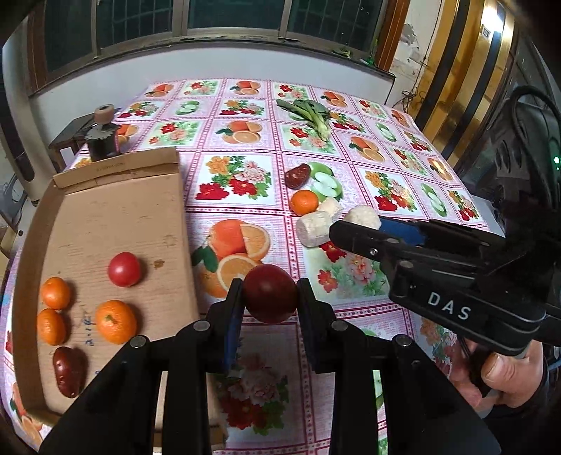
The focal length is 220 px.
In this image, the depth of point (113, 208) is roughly 21.2 centimetres.
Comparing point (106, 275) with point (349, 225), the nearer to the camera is point (349, 225).
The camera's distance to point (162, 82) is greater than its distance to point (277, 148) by 15.1 centimetres.
